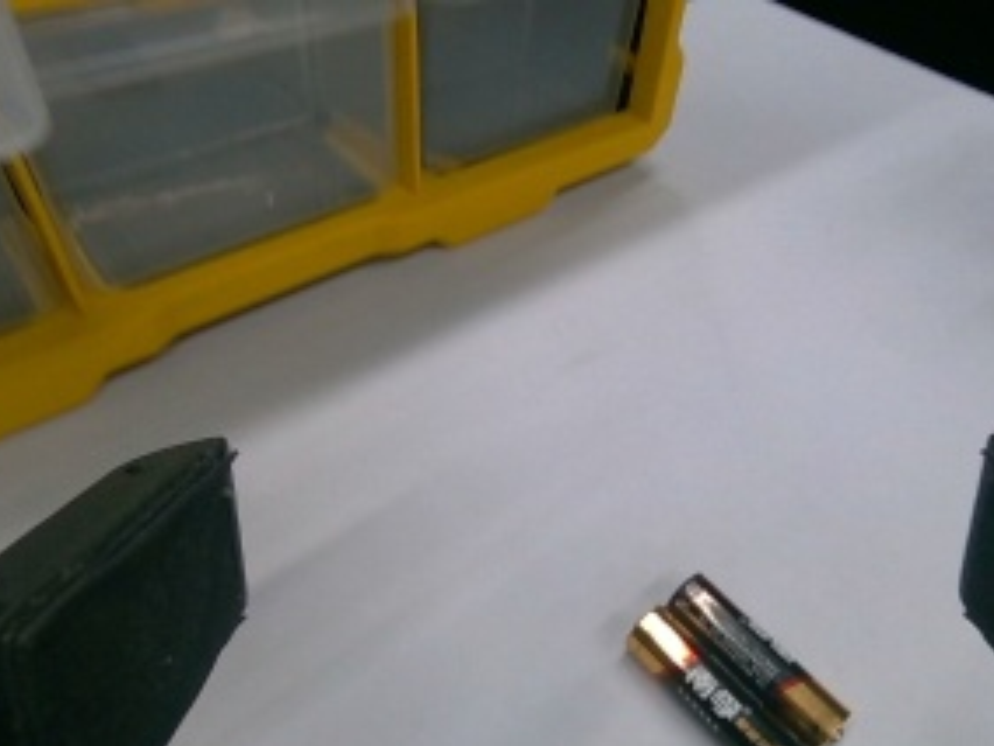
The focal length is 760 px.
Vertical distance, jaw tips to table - 0.096 meters
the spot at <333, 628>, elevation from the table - 0.000 meters
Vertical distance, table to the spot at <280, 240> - 0.024 meters
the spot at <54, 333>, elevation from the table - 0.024 meters
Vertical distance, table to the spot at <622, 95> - 0.032 meters
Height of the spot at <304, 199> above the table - 0.033 meters
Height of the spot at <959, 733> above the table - 0.000 meters
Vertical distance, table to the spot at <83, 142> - 0.072 meters
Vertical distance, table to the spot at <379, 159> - 0.039 meters
